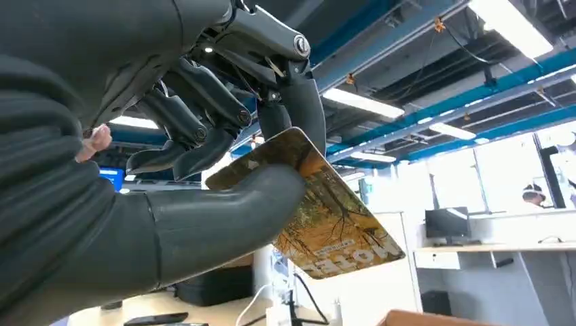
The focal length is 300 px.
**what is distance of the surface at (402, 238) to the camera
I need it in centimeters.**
57.7 centimeters.

